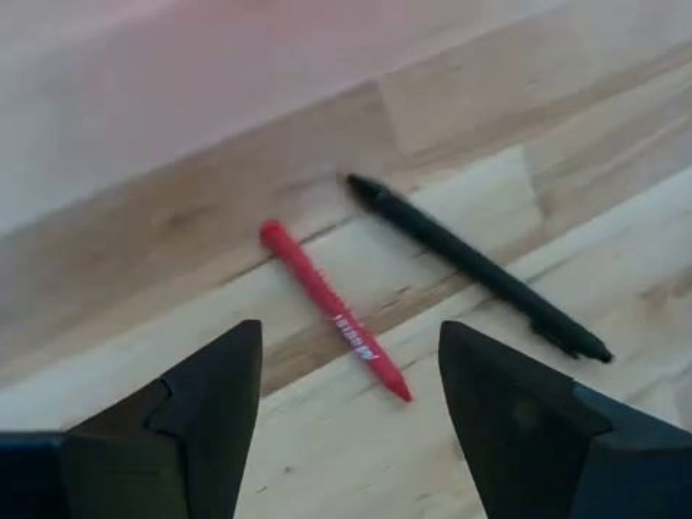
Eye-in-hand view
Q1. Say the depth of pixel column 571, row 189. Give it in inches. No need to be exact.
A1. Around 8 inches.

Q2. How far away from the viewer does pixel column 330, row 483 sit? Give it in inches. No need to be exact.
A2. It's roughly 7 inches from the lens.

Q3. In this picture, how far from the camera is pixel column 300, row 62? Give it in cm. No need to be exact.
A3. 16 centimetres or so.

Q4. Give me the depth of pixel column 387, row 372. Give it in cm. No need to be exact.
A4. 18 centimetres, roughly.

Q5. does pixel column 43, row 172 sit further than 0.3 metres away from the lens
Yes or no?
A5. No.

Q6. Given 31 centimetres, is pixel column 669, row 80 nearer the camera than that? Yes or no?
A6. Yes.

